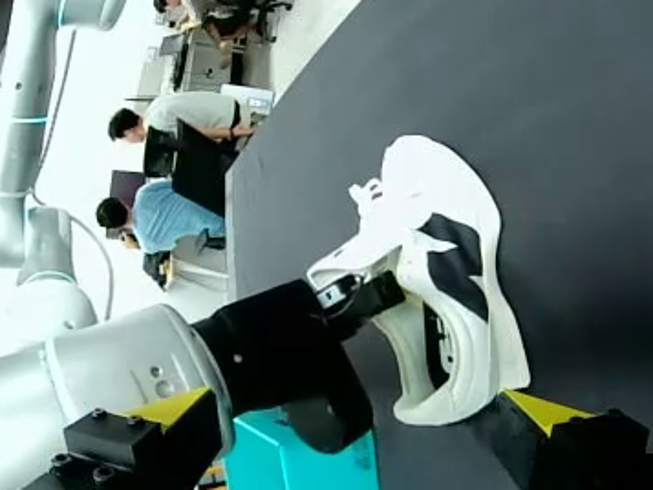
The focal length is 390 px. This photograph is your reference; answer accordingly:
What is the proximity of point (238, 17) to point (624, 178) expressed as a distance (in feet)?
12.219

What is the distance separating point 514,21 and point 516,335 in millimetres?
314

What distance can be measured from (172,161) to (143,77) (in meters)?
2.142

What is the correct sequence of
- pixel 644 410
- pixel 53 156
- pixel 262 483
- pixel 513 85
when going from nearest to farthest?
pixel 644 410, pixel 513 85, pixel 262 483, pixel 53 156

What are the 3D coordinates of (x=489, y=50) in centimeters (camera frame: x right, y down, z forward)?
(16.8, -20.8, 34.6)

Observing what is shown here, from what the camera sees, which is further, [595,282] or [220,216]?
[220,216]

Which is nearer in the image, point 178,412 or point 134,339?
point 178,412

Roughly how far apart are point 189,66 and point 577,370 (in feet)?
11.645

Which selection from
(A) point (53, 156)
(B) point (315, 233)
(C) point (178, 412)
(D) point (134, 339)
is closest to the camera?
(C) point (178, 412)

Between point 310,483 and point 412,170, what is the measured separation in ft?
1.313

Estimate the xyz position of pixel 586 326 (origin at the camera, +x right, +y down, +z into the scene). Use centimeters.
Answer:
(20.8, 6.6, 25.6)

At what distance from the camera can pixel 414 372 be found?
333 millimetres

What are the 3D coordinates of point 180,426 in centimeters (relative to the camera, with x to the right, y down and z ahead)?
(-3.8, 4.6, 8.5)

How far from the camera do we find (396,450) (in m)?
0.450

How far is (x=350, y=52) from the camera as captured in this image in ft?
1.919

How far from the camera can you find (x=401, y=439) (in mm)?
443

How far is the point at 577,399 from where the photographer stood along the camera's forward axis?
0.833 ft

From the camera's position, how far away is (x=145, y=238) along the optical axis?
2.180 metres

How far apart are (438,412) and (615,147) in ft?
0.838

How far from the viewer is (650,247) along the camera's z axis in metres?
0.210

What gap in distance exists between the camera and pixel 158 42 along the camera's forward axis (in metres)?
3.419

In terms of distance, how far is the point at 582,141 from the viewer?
0.262 m

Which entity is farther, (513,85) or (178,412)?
(513,85)
